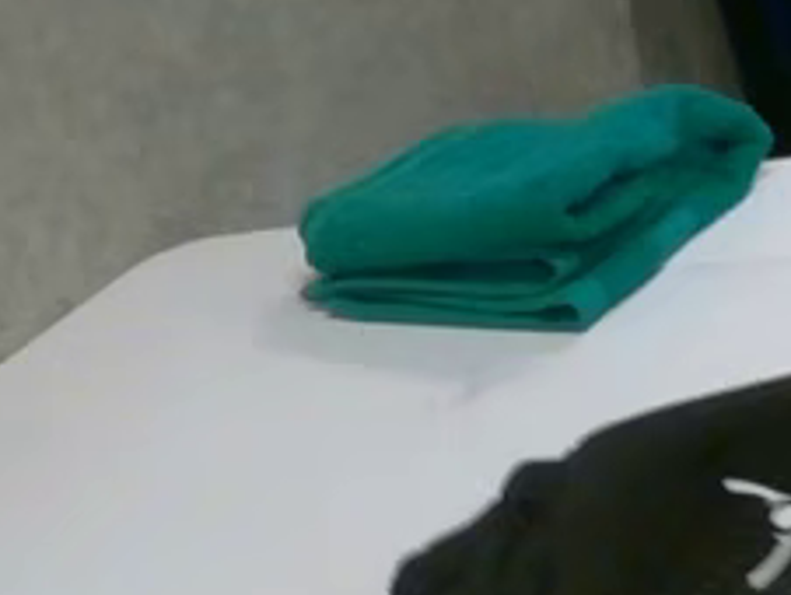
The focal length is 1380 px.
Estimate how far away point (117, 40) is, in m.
0.983
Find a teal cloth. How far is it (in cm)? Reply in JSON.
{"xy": [502, 222], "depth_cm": 65.2}
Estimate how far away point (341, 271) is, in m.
0.737
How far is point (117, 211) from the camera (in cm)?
96.8
